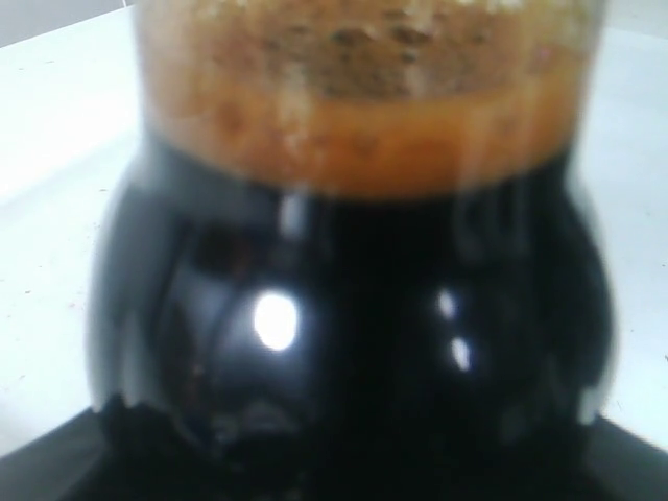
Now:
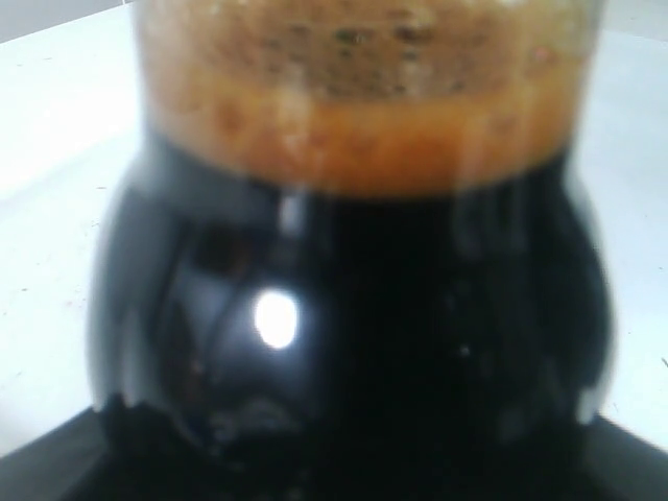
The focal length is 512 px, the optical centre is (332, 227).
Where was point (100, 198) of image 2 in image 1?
[101, 200]
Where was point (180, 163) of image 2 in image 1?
[179, 165]
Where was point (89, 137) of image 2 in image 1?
[90, 139]
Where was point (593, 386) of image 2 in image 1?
[595, 386]
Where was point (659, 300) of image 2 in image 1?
[660, 297]
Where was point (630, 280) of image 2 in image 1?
[632, 277]
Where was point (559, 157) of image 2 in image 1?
[562, 155]
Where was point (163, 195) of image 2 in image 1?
[164, 197]
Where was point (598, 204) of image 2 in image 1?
[599, 201]
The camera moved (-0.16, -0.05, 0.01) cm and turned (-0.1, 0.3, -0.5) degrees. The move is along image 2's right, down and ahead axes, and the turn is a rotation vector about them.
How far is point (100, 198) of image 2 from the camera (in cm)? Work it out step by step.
Same point in image 1: (101, 200)
Lens distortion: small
Without the rotation = (101, 200) rotated by (0.1, -0.3, 0.5) degrees = (98, 197)
Shift in x = 98 - 100 = -2 px, too small to triangulate
Depth by eye: about 34.2 cm
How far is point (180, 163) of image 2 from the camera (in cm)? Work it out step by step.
Same point in image 1: (179, 165)
Lens distortion: small
Without the rotation = (179, 165) rotated by (0.1, -0.3, 0.5) degrees = (177, 163)
Shift in x = 177 - 180 = -3 px, too small to triangulate
Depth by eye: about 36.3 cm
